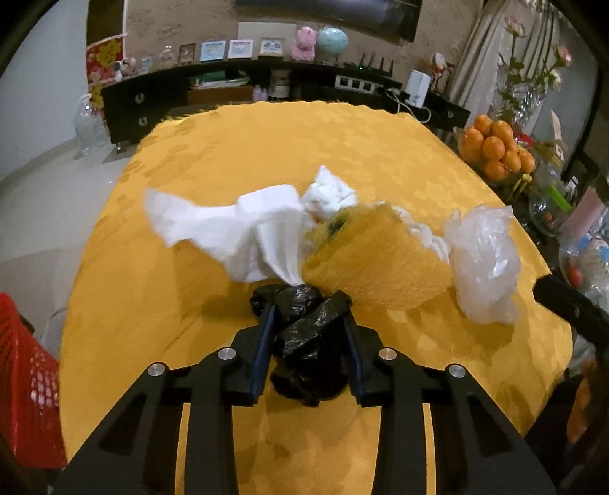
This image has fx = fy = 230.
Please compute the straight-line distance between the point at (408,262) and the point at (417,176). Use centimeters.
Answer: 25.8 cm
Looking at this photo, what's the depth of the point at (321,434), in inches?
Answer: 4.0 in
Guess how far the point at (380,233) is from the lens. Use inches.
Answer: 3.8 in
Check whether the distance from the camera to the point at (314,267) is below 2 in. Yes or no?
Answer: no
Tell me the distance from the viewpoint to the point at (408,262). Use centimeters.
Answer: 10.5 cm
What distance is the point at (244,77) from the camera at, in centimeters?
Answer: 99.2 cm
